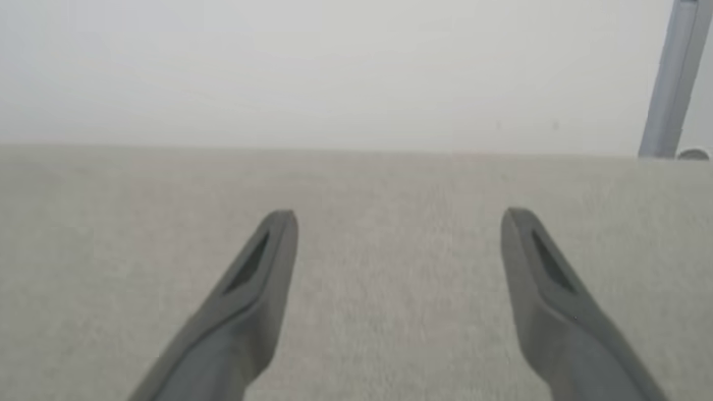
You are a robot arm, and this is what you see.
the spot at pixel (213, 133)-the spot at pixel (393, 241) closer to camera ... spot at pixel (393, 241)
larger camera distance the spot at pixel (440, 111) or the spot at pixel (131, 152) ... spot at pixel (440, 111)
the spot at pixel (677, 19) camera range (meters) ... 0.498
